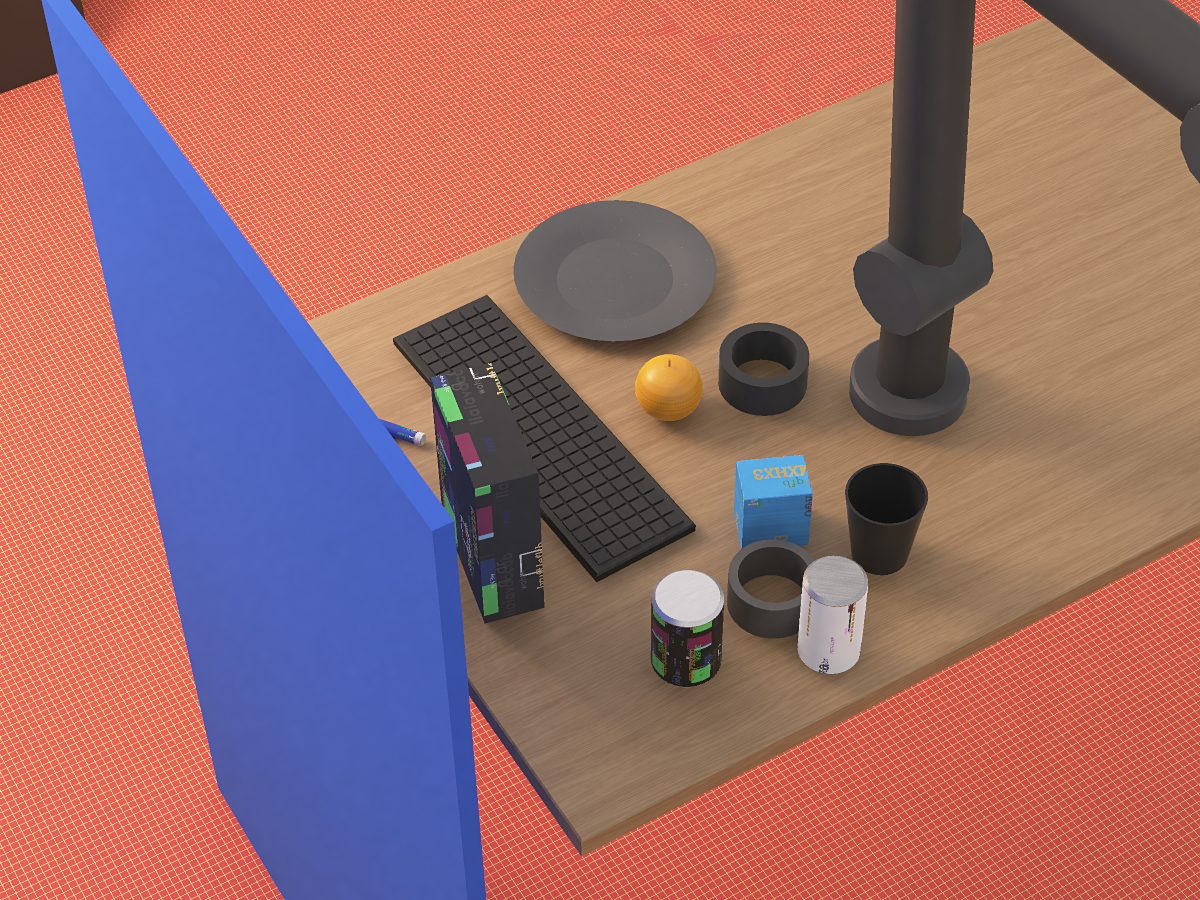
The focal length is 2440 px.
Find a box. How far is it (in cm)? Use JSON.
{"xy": [773, 500], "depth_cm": 259.6}
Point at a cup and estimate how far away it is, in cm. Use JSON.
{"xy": [884, 515], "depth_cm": 265.0}
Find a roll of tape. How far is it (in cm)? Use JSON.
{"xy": [760, 565], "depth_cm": 261.6}
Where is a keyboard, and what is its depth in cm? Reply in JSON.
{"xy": [559, 439], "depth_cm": 274.4}
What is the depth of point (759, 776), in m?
3.445
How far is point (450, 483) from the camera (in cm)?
257.9
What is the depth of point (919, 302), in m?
2.596
